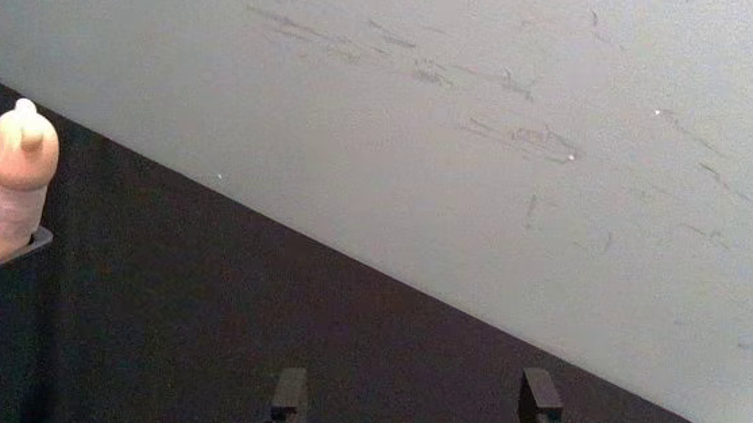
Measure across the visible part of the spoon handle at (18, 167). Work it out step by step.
Actual span: about 4.6 cm
Edges: (8, 257), (26, 98)
Span in pixels = sqrt((26 - 8)^2 + (257 - 98)^2) = 160 px
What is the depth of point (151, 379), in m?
0.28
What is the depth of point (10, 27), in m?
0.48
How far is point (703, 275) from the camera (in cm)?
38.7
